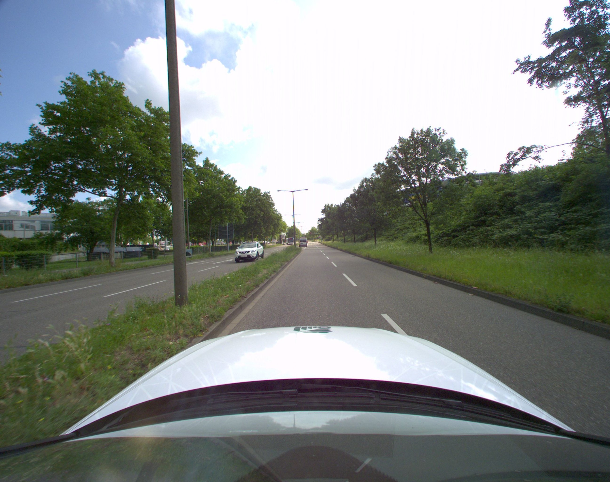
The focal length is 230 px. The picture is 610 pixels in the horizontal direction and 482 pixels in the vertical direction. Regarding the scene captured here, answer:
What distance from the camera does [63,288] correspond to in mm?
9852

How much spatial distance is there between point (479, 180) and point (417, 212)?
1281cm

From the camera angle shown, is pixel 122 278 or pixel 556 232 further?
pixel 122 278

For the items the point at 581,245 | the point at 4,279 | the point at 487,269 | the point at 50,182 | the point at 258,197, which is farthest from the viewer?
the point at 258,197

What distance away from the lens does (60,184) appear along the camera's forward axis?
1535cm

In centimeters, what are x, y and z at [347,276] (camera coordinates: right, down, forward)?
(162, 155, 964)

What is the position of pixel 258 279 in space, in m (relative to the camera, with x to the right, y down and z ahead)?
(-1.65, 1.30, 7.51)

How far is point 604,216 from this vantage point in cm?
973

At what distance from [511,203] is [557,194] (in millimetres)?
4179

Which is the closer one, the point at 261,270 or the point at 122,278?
the point at 261,270

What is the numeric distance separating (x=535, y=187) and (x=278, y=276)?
1896cm

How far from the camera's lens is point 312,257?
836 inches

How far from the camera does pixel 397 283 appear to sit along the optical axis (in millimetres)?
8044

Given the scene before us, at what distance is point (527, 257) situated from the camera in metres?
9.03

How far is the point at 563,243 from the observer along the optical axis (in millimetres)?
10190

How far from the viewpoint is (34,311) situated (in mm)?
5896

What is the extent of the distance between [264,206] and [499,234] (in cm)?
4704

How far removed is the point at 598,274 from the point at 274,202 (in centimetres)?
5464

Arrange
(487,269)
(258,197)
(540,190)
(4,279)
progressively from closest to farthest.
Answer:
1. (487,269)
2. (4,279)
3. (540,190)
4. (258,197)

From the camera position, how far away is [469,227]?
19587 mm

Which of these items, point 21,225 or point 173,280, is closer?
point 173,280

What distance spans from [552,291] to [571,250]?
283 inches

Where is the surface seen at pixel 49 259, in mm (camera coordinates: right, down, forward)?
(-23189, 1778, 20393)
